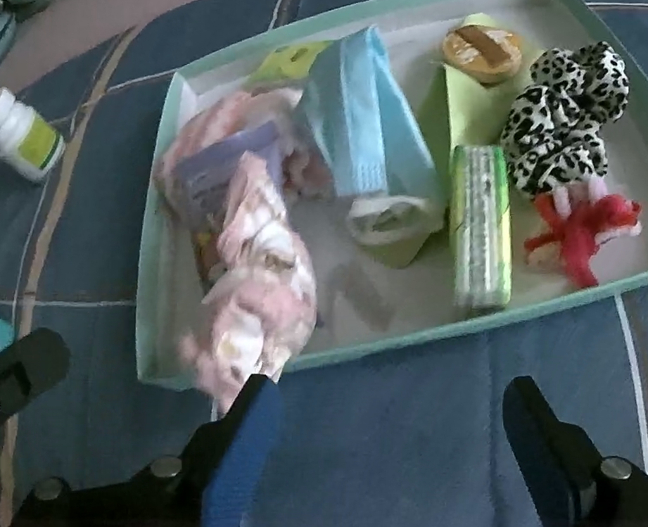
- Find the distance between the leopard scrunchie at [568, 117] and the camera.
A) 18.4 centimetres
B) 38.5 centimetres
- A
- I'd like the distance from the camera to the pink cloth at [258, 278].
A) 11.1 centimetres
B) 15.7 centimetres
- B
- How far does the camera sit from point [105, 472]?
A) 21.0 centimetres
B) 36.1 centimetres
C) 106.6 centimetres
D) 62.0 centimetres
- A
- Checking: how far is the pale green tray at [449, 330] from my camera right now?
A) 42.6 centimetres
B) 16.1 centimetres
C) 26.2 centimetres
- B
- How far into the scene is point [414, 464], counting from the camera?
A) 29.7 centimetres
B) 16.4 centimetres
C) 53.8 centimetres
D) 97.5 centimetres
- B
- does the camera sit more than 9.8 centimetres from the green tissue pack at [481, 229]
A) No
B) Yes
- B
